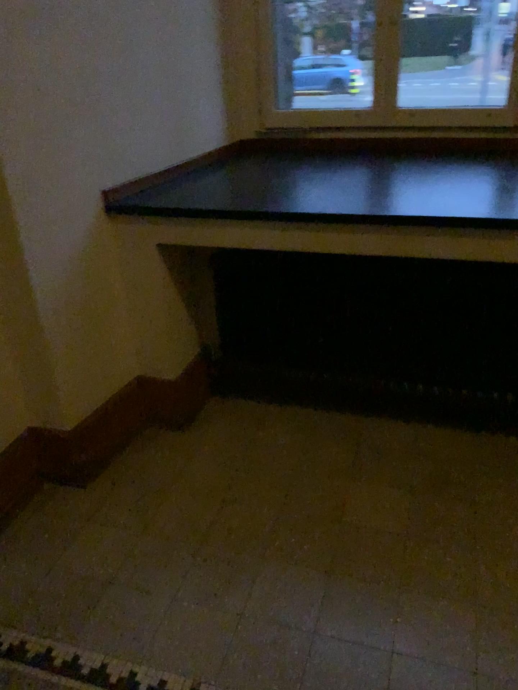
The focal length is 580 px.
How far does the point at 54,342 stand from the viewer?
186 centimetres

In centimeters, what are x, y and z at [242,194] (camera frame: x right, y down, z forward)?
(-7, -64, 258)

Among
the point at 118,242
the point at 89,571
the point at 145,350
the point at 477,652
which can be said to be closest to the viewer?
the point at 477,652

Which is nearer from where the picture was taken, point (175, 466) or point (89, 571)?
point (89, 571)

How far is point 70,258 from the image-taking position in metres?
1.87

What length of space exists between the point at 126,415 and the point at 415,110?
175cm

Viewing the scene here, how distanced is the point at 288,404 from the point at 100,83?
4.59ft

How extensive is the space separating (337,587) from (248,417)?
34.9 inches

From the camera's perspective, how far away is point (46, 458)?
6.66ft

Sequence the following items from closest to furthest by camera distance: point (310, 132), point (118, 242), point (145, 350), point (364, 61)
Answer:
point (118, 242) < point (145, 350) < point (364, 61) < point (310, 132)

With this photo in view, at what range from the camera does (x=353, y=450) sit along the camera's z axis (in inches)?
84.7

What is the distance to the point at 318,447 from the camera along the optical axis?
2.18 m

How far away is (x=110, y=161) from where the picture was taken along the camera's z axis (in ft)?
6.47

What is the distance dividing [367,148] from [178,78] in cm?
90

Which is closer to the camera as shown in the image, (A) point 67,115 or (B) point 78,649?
(B) point 78,649

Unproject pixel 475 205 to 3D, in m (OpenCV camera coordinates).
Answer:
(0.70, -0.43, 1.85)

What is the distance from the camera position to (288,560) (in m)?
1.71

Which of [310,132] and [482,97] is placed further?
[310,132]

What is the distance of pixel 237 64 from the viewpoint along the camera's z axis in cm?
258

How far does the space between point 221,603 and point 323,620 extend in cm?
28

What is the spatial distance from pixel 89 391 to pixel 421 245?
4.06 feet

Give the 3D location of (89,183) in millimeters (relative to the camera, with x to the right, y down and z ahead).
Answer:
(-554, -507, 1893)

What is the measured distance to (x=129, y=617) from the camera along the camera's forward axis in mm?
1565
